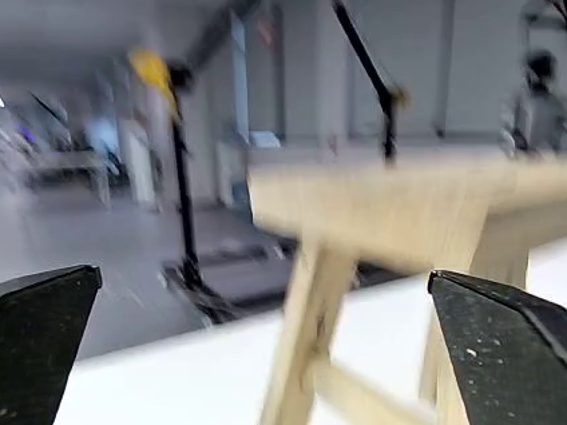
[request] Quick one: the surface at (300,270) nearer the lens than the surface at (441,231)?
[reply] no
[request] What's the range from the camera to the surface at (43,386)? (in millimeters)
[reply] 72 millimetres
[request] Tell me if the surface at (296,412) is beyond 400 millimetres from the camera.
[reply] no
